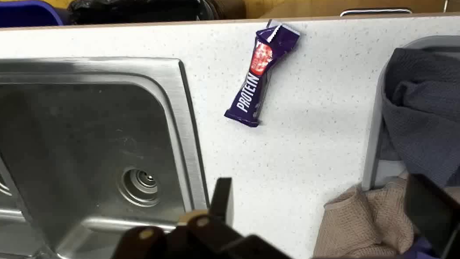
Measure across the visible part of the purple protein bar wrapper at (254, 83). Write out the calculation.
True span ≈ 14.2 cm
Opposite edges: (237, 121), (283, 24)
Span in pixels = sqrt((283 - 237)^2 + (121 - 24)^2) = 107 px
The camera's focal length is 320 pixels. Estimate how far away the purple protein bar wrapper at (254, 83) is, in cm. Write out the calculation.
Depth = focal length * true span / span in pixels = 320 * 14.2 / 107 = 42.5 cm
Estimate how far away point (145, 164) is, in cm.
71.5
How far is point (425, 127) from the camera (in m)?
0.38
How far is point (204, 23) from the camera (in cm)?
41.3
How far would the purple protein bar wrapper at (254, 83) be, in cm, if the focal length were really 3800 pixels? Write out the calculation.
Depth = focal length * true span / span in pixels = 3800 * 14.2 / 107 = 504.3 cm
